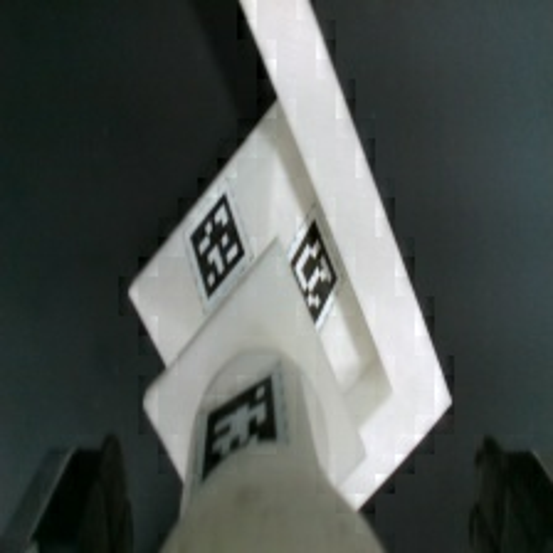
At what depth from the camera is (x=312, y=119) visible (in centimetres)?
15.4

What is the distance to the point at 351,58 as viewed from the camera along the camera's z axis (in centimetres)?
17.9

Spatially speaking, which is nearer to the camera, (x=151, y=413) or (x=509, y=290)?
(x=151, y=413)

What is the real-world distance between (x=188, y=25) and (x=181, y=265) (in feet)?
0.196

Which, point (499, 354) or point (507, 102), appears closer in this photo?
point (507, 102)

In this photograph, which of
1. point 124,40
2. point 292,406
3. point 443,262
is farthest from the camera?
point 443,262

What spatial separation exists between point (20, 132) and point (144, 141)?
0.179ft

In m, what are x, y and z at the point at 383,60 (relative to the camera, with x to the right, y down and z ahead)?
(0.047, -0.055, 0.179)

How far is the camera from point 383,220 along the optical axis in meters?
0.162

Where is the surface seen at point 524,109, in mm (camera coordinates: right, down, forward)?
(116, -44, 186)

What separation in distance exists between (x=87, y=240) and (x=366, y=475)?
0.477 feet

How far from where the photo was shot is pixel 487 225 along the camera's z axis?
0.640 feet

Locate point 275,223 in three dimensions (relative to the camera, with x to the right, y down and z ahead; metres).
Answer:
(-0.002, -0.012, 0.170)

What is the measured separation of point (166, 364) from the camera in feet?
0.601

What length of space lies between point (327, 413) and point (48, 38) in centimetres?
14.9

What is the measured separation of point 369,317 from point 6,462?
190mm

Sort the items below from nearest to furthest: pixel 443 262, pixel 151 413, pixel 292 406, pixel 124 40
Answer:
pixel 292 406
pixel 151 413
pixel 124 40
pixel 443 262

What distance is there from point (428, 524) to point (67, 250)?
0.682 ft

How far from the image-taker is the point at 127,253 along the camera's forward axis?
7.40 inches

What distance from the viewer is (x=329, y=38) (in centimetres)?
17.7

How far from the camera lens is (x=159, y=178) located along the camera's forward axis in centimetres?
18.3

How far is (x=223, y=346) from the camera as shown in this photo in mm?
132

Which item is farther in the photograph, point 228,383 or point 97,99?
point 97,99
